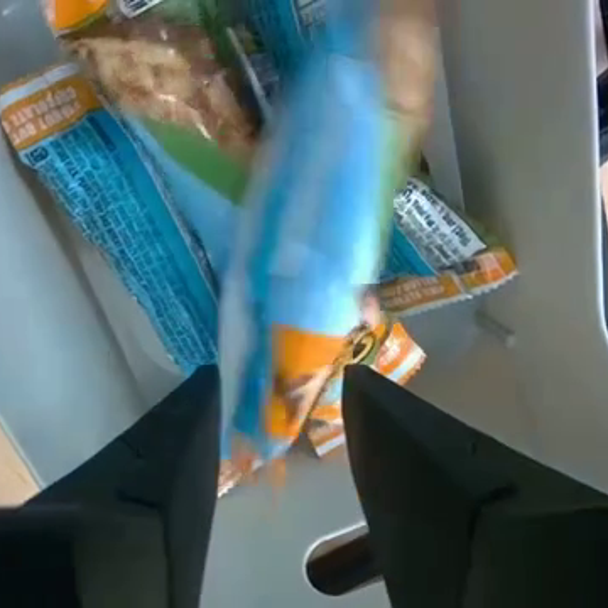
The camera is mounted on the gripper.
Let me know the depth of the blue bar located at [304, 254]. approximately 117 mm
Move the end effector until it points at the blue bar located at [304, 254] — how far in each direction, sideways and vertical? right 3 mm / up 24 mm
